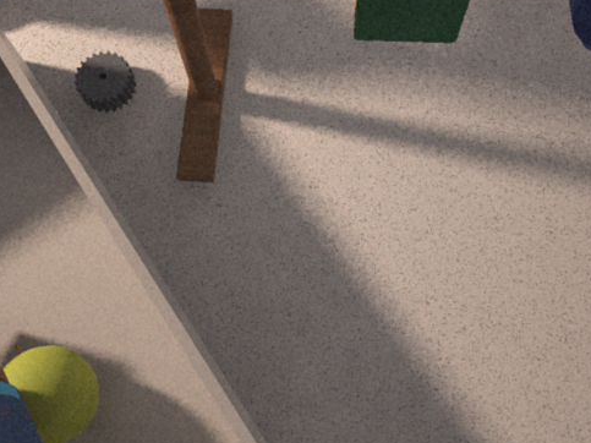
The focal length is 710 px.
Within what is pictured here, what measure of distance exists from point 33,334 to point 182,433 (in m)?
0.14

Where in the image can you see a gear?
(105, 81)

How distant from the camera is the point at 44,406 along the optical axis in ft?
1.50

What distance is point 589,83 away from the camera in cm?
60.4

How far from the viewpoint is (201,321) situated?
0.55 meters

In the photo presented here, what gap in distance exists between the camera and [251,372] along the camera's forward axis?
0.54 meters

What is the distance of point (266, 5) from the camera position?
63.5 cm

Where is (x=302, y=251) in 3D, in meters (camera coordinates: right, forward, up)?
(0.006, 0.563, -0.024)

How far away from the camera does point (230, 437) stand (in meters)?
0.52

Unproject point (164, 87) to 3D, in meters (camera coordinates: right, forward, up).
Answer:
(-0.113, 0.611, 0.116)

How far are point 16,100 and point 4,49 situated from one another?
0.413 feet

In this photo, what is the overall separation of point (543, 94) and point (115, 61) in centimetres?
36.1

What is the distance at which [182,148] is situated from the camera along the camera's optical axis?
580 mm

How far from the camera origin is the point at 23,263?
562mm

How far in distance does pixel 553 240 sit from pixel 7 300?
430 millimetres
